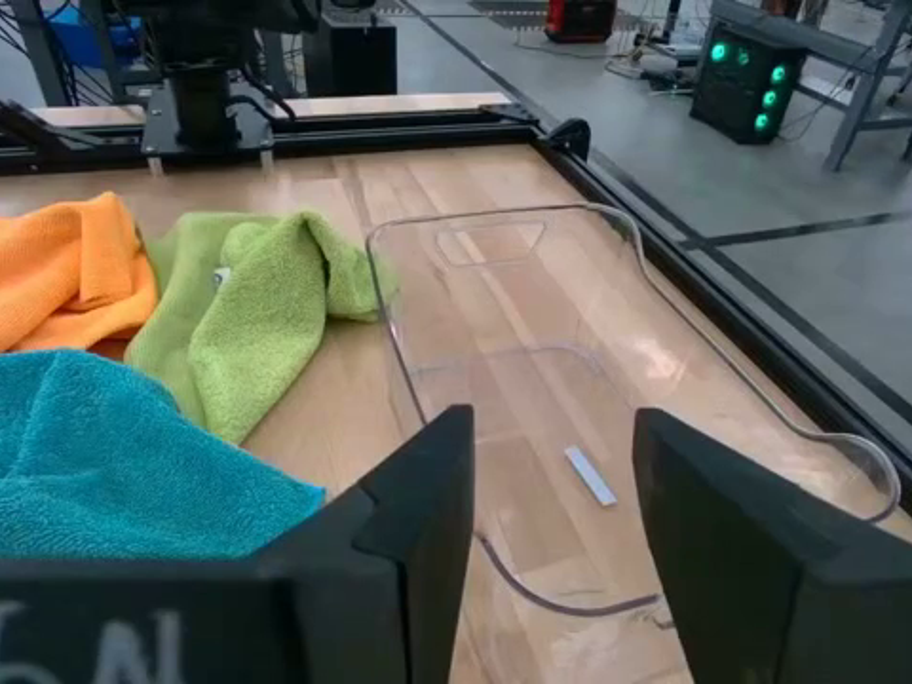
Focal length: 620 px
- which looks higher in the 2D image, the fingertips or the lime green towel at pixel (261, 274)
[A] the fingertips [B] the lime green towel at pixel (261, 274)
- B
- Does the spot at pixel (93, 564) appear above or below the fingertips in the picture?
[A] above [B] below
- B
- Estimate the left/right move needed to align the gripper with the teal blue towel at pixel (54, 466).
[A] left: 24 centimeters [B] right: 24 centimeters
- A
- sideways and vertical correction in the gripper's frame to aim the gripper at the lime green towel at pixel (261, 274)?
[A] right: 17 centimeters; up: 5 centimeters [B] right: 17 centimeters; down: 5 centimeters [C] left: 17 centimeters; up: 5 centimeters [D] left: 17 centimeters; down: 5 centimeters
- D
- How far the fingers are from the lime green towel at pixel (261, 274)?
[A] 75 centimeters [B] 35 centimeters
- B
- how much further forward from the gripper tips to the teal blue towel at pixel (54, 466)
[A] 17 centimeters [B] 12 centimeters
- A
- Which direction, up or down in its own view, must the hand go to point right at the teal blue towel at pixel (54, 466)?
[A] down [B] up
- A
